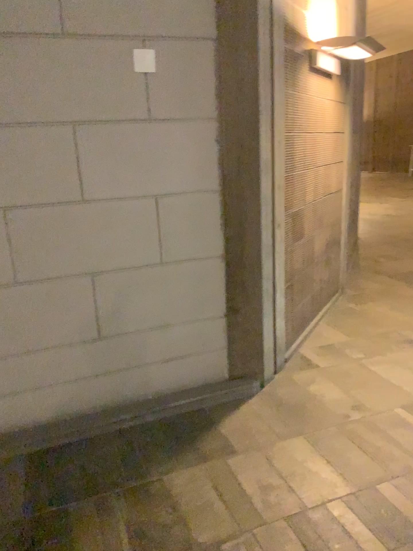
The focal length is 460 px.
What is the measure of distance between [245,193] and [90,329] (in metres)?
1.19

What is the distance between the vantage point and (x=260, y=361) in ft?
9.61

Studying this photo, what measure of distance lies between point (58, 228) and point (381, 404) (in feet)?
6.82

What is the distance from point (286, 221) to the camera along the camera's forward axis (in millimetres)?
3031

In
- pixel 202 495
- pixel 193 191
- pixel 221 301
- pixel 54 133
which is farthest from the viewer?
pixel 221 301

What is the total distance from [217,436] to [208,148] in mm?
1607

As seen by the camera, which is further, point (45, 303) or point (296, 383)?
point (296, 383)

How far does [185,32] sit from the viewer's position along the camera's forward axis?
2438mm

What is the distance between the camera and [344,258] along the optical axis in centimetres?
478

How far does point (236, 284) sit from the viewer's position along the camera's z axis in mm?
2832

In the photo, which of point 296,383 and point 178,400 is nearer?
point 178,400

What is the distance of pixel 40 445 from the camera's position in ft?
7.98

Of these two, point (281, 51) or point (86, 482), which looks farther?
point (281, 51)

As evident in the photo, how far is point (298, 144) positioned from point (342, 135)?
1.29 m

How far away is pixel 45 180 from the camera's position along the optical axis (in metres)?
2.35

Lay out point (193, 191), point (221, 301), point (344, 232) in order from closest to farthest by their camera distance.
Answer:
point (193, 191) < point (221, 301) < point (344, 232)

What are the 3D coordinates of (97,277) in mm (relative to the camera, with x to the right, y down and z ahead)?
(-612, 46, 2574)

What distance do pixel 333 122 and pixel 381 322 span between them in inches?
69.8

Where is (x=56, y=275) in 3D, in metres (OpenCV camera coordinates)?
(-0.81, 0.03, 2.49)

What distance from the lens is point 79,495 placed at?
209 centimetres

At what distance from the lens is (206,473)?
2182mm

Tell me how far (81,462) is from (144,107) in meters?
1.87

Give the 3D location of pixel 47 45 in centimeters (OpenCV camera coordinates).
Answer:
(-77, -109, 221)
